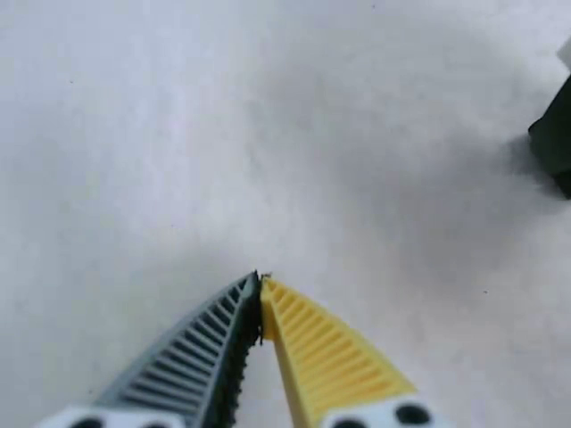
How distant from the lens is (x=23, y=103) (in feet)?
0.62

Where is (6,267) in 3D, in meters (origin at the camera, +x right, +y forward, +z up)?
(-0.115, 0.165, -0.021)

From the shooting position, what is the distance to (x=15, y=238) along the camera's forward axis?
0.17 metres

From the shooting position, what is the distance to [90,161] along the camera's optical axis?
0.585 feet

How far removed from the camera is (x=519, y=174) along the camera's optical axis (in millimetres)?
165

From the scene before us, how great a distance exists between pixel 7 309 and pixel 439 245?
17.2 cm

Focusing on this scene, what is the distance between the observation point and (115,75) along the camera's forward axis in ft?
0.63

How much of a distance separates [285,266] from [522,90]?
13.0 centimetres

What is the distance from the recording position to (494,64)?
0.602 feet

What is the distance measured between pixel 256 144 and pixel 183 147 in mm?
32

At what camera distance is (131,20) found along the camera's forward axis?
7.98 inches

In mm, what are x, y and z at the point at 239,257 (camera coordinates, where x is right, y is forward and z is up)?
(-19, 161, -16)

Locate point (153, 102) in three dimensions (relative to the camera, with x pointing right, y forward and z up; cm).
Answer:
(-6.2, 18.6, 5.3)

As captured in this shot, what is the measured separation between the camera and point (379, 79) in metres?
0.18

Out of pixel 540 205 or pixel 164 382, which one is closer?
pixel 164 382

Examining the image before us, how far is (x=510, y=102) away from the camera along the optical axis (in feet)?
0.58

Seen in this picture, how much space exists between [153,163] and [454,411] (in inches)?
5.97

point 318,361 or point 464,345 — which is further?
point 464,345

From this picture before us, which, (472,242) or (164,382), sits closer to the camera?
(164,382)

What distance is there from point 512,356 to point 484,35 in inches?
5.63

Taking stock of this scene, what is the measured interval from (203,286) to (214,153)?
0.190ft
